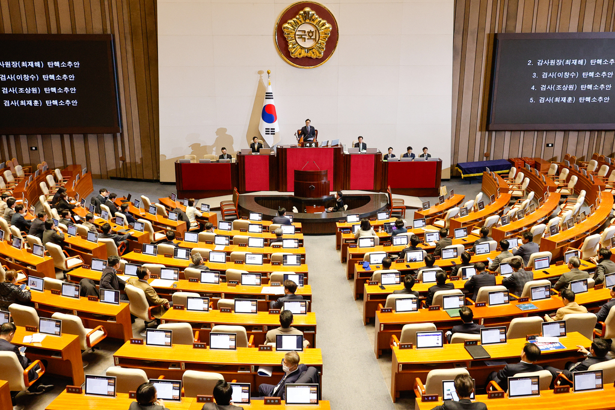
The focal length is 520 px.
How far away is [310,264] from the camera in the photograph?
10.6 meters

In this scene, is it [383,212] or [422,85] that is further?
[422,85]

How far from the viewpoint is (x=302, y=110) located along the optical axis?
17408 millimetres

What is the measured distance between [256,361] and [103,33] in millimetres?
14606

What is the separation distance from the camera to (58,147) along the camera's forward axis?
17.8 metres

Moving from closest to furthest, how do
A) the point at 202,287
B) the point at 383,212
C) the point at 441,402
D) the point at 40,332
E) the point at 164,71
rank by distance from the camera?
1. the point at 441,402
2. the point at 40,332
3. the point at 202,287
4. the point at 383,212
5. the point at 164,71

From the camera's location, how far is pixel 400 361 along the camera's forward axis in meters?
5.51

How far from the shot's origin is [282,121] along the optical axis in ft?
57.2

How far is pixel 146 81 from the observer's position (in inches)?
686

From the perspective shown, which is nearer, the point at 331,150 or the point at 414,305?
the point at 414,305

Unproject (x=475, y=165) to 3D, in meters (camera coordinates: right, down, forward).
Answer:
(5.66, -1.32, 17.71)

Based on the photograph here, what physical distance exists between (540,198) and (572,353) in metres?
9.19

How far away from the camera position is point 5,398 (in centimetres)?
505

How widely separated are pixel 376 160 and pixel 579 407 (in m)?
11.2

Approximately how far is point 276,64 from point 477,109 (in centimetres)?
702

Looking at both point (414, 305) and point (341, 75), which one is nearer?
point (414, 305)

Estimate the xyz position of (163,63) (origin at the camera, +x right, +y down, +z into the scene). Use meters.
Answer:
(-4.58, -4.48, 16.69)

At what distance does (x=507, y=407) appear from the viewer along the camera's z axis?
461cm

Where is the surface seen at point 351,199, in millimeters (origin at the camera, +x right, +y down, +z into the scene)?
(1226, -153, 14422)

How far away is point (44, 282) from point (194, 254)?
2.17 m

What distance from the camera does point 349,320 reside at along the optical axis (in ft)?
26.5

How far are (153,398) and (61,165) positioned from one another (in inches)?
614

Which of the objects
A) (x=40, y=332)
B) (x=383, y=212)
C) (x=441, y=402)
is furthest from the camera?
(x=383, y=212)
